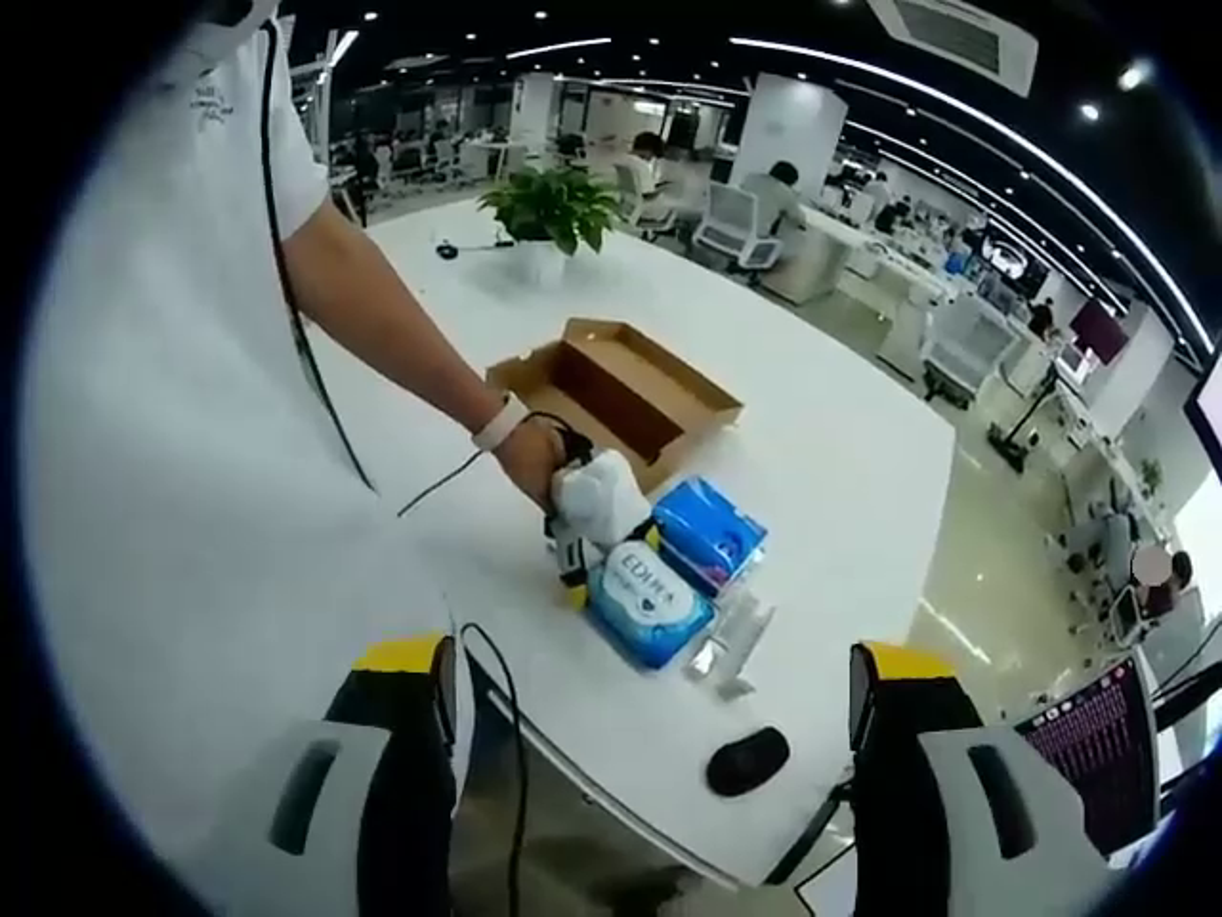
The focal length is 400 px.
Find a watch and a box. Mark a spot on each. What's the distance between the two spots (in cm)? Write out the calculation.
Watch: at (516, 411), depth: about 35.7 cm
Box: at (604, 377), depth: about 62.9 cm
Difference across the image: about 10.8 cm
Depth difference = 62.9 - 35.7 = 27.2 cm
Distance = sqrt(difference across the image^2 + depth difference^2) = sqrt(10.8^2 + 27.2^2) = 29.3 cm
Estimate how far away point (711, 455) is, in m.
0.665
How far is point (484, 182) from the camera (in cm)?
447.2
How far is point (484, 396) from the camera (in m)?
0.339
